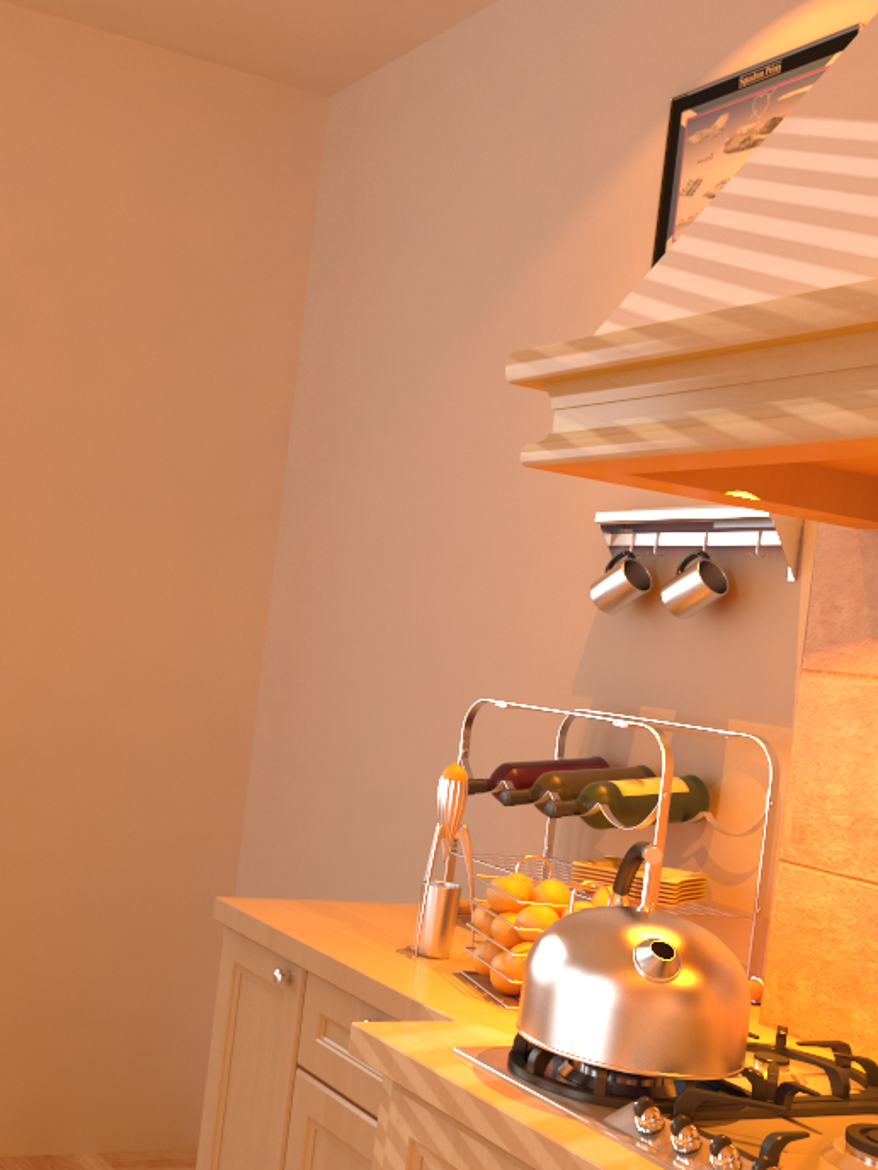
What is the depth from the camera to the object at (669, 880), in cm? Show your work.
Edges: (571, 871), (707, 876)
True span across the line of sight ≈ 20.2 cm
Span in the image = √((707 − 571)² + (876 − 871)²) = 136 px
Focal length ≈ 1510 px
Depth = focal length × true span / span in the image = 1510 × 20.2 / 136 = 224.3 cm
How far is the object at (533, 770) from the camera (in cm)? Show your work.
Edges: (468, 778), (604, 768)
True span across the line of sight ≈ 22.6 cm
Span in the image = √((604 − 468)² + (778 − 768)²) = 136 px
Depth = focal length × true span / span in the image = 1510 × 22.6 / 136 = 250.9 cm
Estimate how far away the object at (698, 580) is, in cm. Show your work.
Edges: (668, 610), (717, 564)
True span across the line of sight ≈ 10.5 cm
Span in the image = √((717 − 668)² + (610 − 564)²) = 67 px
Depth = focal length × true span / span in the image = 1510 × 10.5 / 67 = 236.6 cm
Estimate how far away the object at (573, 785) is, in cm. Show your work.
Edges: (498, 791), (655, 774)
True span across the line of sight ≈ 25.2 cm
Span in the image = √((655 − 498)² + (791 − 774)²) = 158 px
Depth = focal length × true span / span in the image = 1510 × 25.2 / 158 = 240.8 cm
